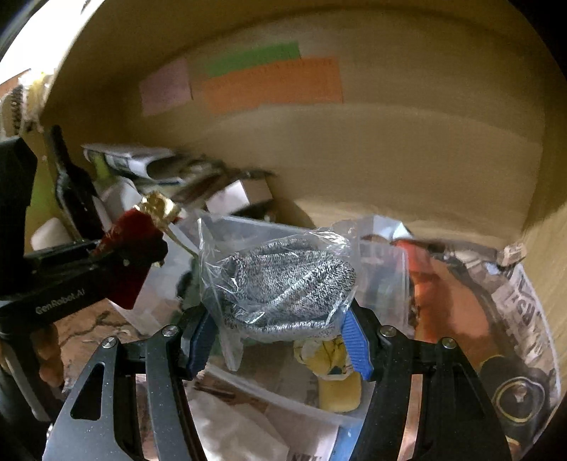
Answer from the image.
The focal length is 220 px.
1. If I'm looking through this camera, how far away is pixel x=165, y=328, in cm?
7.4 cm
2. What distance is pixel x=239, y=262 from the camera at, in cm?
9.8 cm
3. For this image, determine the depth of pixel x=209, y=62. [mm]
240 mm
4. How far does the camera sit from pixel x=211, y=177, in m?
0.309 m
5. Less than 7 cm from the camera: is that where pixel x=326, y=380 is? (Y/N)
N
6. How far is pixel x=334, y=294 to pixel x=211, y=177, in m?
0.275 m
